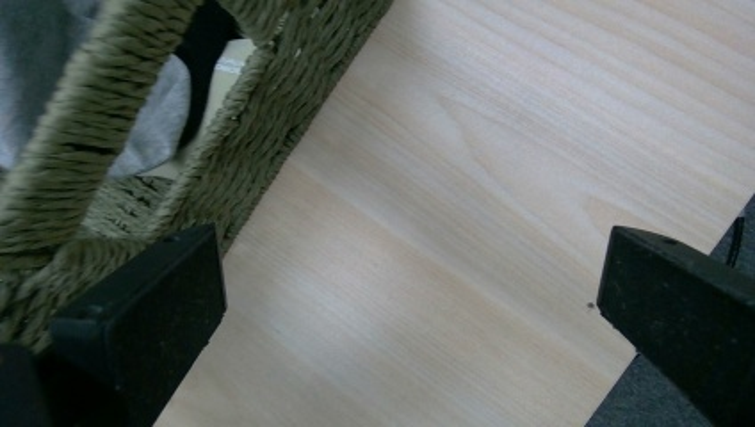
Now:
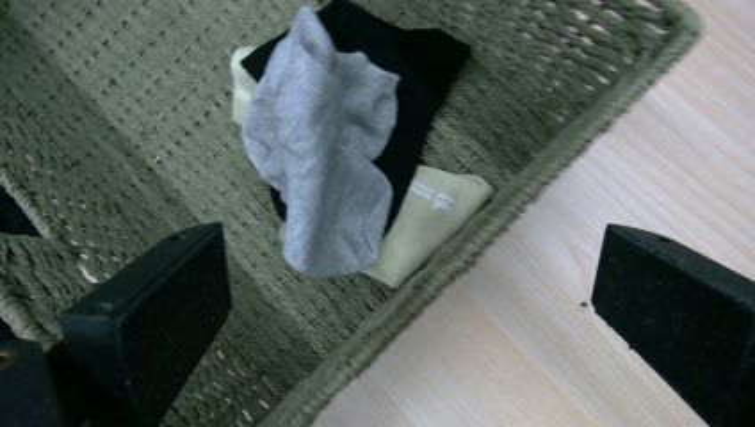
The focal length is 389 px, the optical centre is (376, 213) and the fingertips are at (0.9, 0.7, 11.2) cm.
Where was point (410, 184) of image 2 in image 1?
[217, 61]
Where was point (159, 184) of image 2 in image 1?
out of view
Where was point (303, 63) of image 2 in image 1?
out of view
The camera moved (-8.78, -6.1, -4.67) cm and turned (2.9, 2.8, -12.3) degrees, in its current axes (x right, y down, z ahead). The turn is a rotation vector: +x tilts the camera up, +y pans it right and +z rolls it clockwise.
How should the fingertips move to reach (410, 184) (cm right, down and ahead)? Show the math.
Same point in image 1: (217, 61)
Lens distortion: small
Corrected for the turn = (217, 61) rotated by (-2.9, -2.8, 12.3) degrees = (232, 48)
Shift in x = 232 − 410 = -178 px
Pixels from centre = 232 − 376 = -144 px
Depth = (focal length × move right − pixels from centre × move ahead) ÷ shift = (389 × (-8.78) − (-144) × (-4.67)) ÷ (-178) = (-3415.42 − 672.48) ÷ (-178) = -4087.9 ÷ (-178) = 23.0 cm
Right of the camera = (x − centre x) × depth ÷ focal length = (410 − 376) × 23.0 ÷ 389 = 2.0 cm
Down from the camera = (y − centre y) × depth ÷ focal length = (184 − 213) × 23.0 ÷ 389 = -1.7 cm
Offset = (right, down, depth) − fingertips = (2.0, -1.7, 23.0) − (0.9, 0.7, 11.2) = (1.1, -2.4, 11.8) cm
Between the fingers? no
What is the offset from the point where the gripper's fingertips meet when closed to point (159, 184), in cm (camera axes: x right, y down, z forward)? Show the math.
Same point in image 1: out of view, so can't triangulate
Depth by eye ≈ 27.2 cm
Right of the camera ≈ -15.4 cm
Down from the camera ≈ -2.0 cm
Offset = (right, down, depth) − fingertips = (-15.4, -2.0, 27.2) − (0.9, 0.7, 11.2) = (-16.3, -2.7, 16.0) cm
Between the fingers? no
